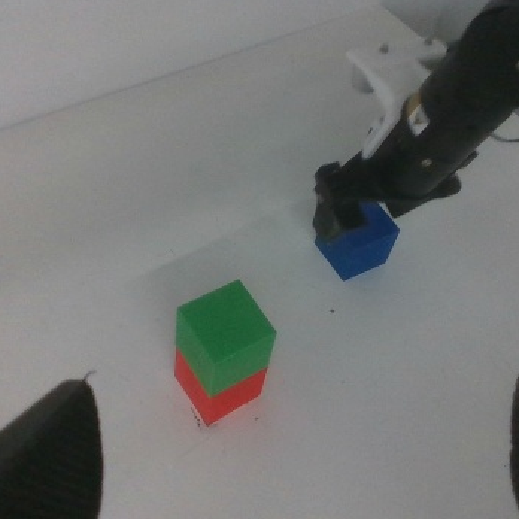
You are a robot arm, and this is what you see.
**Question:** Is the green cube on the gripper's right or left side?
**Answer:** Left

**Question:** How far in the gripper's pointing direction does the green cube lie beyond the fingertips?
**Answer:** 30.2 centimeters

